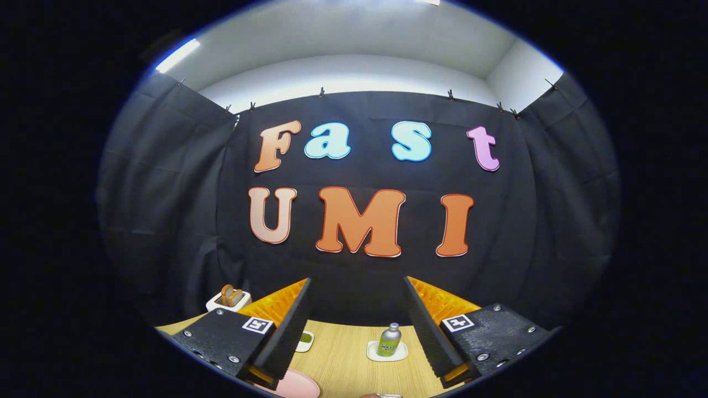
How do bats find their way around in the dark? Many bats use echolocation, making high-pitched sounds and listening for the echoes.
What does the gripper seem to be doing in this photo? The open gripper seems to be getting ready to handle items on the table.
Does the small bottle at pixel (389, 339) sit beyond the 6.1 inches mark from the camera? Yes
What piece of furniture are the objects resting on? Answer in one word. Table
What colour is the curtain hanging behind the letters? The curtain is black.
